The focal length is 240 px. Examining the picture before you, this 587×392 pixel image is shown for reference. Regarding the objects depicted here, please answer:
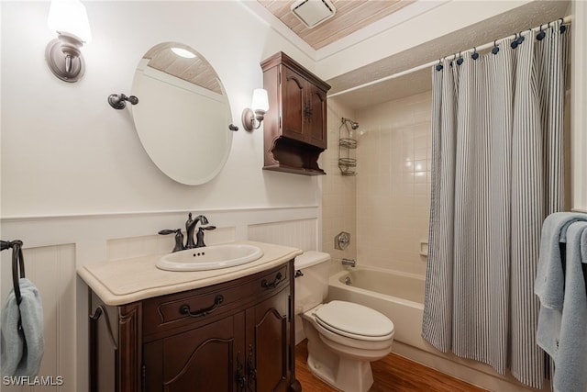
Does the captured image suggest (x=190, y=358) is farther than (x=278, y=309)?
No

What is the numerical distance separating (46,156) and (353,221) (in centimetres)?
257

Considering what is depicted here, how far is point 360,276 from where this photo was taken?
2586mm

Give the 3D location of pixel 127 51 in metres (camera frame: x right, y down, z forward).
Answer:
(-0.75, -0.66, 1.09)

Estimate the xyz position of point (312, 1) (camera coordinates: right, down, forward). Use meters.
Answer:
(0.13, -1.30, 1.60)

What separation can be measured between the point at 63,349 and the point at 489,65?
2.66 metres

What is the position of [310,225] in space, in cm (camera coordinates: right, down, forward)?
(15, 26, 212)

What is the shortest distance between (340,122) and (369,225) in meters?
1.20

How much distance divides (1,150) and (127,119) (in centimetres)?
41

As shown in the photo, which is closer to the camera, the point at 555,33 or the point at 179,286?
the point at 179,286

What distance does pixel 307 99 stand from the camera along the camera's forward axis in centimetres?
183

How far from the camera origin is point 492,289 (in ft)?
4.80

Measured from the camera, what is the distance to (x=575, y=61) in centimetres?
113

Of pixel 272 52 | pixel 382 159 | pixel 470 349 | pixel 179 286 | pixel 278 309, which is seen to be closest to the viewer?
pixel 179 286

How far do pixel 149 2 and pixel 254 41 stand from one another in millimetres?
686

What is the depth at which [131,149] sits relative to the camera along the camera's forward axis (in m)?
1.09

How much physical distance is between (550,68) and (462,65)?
1.46 feet

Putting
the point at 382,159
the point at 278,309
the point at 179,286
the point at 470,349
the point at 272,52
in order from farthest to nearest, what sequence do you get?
the point at 382,159, the point at 272,52, the point at 470,349, the point at 278,309, the point at 179,286

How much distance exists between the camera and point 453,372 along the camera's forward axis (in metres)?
1.62

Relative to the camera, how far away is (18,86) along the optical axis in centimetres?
83

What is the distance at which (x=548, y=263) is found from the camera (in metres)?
0.88

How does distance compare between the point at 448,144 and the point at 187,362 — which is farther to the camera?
the point at 448,144

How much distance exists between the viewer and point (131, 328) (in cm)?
66
